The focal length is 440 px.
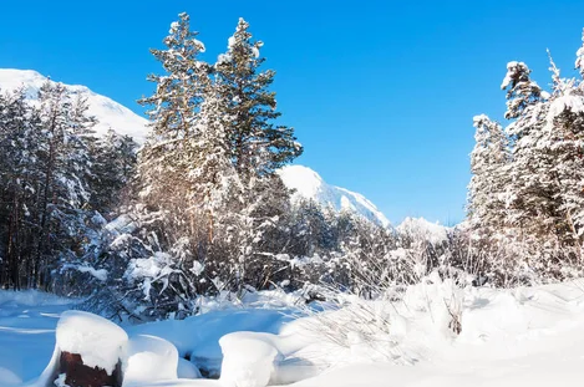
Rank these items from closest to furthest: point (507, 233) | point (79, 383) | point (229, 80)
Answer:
point (79, 383) → point (507, 233) → point (229, 80)

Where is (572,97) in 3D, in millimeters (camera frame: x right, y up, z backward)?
(9683, 3316, -15504)

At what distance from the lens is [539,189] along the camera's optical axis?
1753cm

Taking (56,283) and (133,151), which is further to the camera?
(133,151)

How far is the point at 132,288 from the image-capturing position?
1025cm

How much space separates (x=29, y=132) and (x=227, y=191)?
52.3ft

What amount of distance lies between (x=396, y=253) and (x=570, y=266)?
125 inches

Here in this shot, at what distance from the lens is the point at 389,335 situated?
4.27 meters

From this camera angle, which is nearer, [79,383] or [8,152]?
[79,383]

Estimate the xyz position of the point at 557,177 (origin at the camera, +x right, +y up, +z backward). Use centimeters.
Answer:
(993, 60, -1673)

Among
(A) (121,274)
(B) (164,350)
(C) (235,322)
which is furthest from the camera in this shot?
(A) (121,274)

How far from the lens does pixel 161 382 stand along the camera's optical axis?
4.59 metres

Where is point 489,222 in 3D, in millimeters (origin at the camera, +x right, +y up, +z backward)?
(9644, -1401, -21666)

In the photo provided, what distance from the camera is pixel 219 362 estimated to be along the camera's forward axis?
6.37m

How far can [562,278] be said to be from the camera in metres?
9.72

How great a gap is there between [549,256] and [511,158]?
48.2 ft

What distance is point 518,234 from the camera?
49.4 feet

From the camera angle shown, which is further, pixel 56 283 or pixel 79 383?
pixel 56 283

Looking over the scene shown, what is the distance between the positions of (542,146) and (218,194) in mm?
12058

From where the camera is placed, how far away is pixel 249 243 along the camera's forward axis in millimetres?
11963

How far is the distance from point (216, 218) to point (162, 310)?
2.94 metres

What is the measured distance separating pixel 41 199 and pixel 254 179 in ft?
55.6

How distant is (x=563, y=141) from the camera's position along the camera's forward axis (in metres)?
16.0
